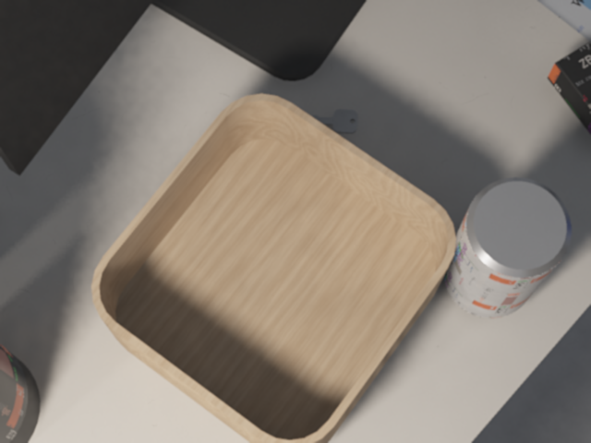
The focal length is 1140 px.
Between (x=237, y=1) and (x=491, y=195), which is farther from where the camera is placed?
(x=237, y=1)

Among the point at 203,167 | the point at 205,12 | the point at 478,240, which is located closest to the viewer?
the point at 478,240

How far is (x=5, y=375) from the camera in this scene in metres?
0.699

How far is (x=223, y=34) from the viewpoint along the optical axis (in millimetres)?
872

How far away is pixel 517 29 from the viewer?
2.903 feet

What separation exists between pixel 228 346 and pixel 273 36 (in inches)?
9.52

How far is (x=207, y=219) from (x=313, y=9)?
7.30 inches

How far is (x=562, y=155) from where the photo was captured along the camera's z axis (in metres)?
0.853

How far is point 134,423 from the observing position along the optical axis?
2.599ft

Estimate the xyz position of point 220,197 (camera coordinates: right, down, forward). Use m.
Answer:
(-0.056, -0.017, 0.839)

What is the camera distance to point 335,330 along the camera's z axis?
2.655 feet

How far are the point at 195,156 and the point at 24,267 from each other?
0.521 ft

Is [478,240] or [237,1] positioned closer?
[478,240]

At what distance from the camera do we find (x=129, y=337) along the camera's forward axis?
2.409 ft

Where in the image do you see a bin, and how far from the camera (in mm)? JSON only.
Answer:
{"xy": [274, 272], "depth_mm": 822}

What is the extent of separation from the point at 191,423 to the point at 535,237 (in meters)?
0.271

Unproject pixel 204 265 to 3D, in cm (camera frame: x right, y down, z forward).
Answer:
(-6.6, 3.2, 82.4)

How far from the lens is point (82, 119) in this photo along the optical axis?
861mm
